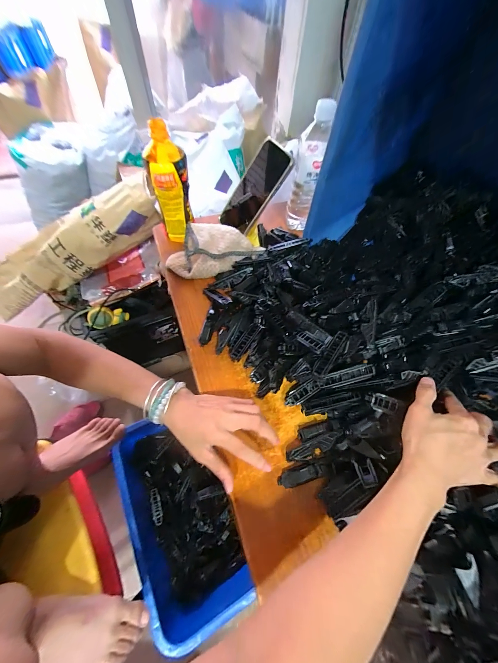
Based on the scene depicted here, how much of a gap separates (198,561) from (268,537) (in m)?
0.407

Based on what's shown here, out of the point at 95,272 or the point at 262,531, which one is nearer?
the point at 262,531

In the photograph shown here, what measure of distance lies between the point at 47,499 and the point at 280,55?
1.868m

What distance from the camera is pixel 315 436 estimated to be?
0.309 meters

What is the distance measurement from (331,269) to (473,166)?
32.2cm

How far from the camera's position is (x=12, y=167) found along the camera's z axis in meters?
1.923

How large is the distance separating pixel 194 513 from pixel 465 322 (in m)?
0.688

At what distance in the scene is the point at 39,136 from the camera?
991 mm

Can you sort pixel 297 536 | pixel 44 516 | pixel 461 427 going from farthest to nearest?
pixel 44 516 → pixel 297 536 → pixel 461 427

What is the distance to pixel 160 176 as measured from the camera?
0.392 m

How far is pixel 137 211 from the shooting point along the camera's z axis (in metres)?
0.637

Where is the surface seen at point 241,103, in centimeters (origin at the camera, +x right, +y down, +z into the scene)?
(-3.7, -105.7, 111.5)

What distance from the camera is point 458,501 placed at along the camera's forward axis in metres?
0.246

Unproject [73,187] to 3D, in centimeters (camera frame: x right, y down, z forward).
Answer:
(-71.4, -58.4, 97.8)

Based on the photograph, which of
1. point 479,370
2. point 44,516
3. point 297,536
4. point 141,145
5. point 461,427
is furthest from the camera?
point 141,145

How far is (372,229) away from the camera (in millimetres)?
490

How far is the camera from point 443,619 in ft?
0.759

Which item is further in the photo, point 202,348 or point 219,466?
point 202,348

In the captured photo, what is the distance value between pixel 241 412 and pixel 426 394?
0.720 ft

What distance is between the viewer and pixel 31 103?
1042 millimetres

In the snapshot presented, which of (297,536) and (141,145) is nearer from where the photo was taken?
(297,536)

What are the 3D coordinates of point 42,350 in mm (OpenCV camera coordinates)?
(-259, 24, 303)

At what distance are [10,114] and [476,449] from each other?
5.806 ft
